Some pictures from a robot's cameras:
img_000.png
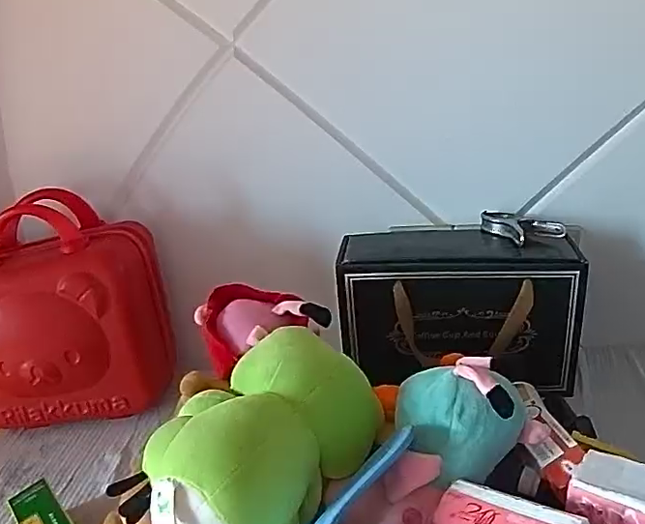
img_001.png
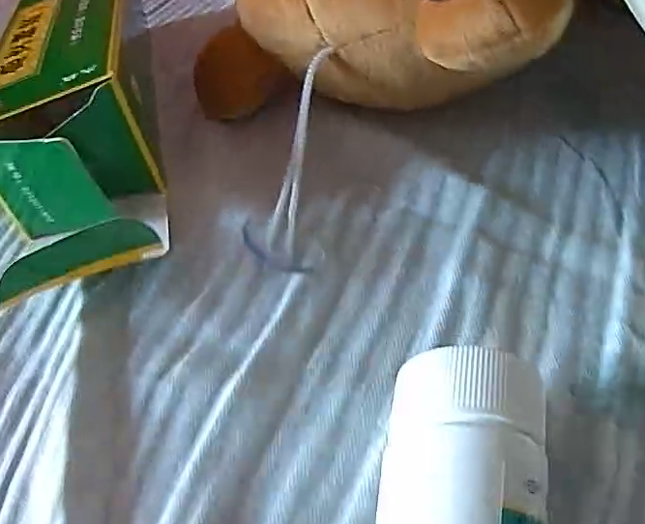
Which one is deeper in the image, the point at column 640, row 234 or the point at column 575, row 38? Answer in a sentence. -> Between the point at column 575, row 38 and the point at column 640, row 234, the object deeper in the scene is the point at column 575, row 38.
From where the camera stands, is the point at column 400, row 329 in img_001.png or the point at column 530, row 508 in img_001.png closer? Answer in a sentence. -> Between the point at column 400, row 329 in img_001.png and the point at column 530, row 508 in img_001.png, the lens is nearest to the point at column 530, row 508 in img_001.png.
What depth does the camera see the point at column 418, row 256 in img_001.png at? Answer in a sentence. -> The z-distance from the camera to the point at column 418, row 256 in img_001.png is 6.7 inches.
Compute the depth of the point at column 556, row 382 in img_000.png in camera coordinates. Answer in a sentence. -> The point at column 556, row 382 in img_000.png lies at roughly 23.6 inches from the camera.
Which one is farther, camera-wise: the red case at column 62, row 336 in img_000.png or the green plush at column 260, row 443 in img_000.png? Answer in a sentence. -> Of the two, the red case at column 62, row 336 in img_000.png and the green plush at column 260, row 443 in img_000.png, the farther is the red case.
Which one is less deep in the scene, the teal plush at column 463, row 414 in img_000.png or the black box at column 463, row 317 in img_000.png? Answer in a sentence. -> Of the black box at column 463, row 317 in img_000.png and the teal plush at column 463, row 414 in img_000.png, the one nearer the lens is the teal plush.
